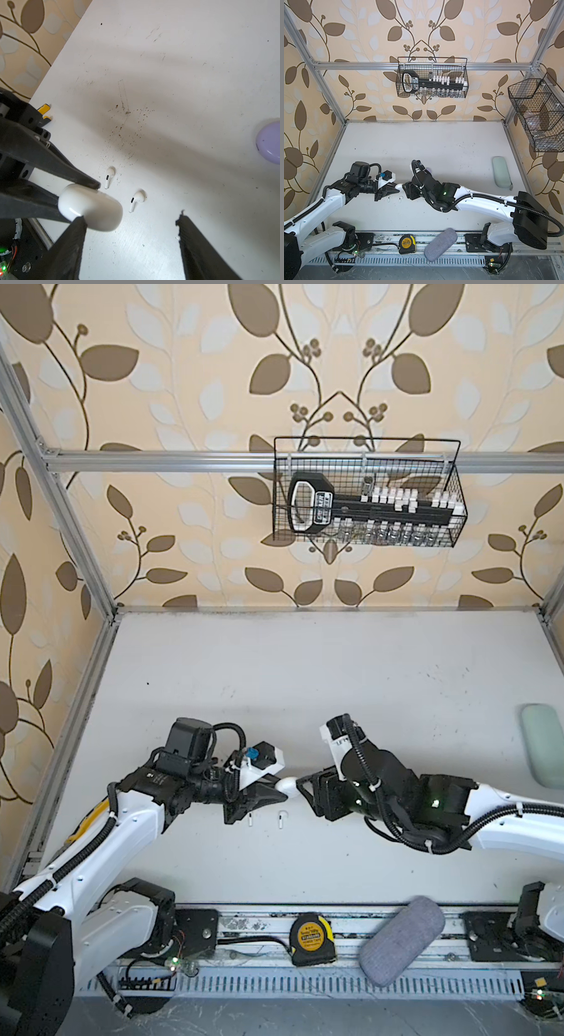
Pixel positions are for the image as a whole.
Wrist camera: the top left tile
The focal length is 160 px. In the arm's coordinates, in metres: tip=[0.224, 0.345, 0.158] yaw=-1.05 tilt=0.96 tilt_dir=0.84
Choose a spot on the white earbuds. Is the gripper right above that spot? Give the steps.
White earbuds: pixel (135, 200)
Going straight down, the gripper lands at: (172, 217)
Gap right in the image ≈ -0.055 m
Gap up in the image ≈ 0.022 m
Image right, in the arm's axes = (cos(yaw), sin(yaw)) = (cos(-1.05), sin(-1.05)) = (0.498, -0.867)
Image up, in the arm's axes = (-sin(yaw), cos(yaw)) = (0.867, 0.498)
Move = gap right * image right + gap up * image up = -0.055 * (0.498, -0.867) + 0.022 * (0.867, 0.498) = (-0.008, 0.059) m
Goal = tip + move = (0.224, 0.345) + (-0.008, 0.059) = (0.216, 0.404) m
Distance to move = sqrt((-0.008)^2 + 0.059^2) = 0.060 m
Lined up (within 0.02 m)? 0.060 >= 0.02, so no
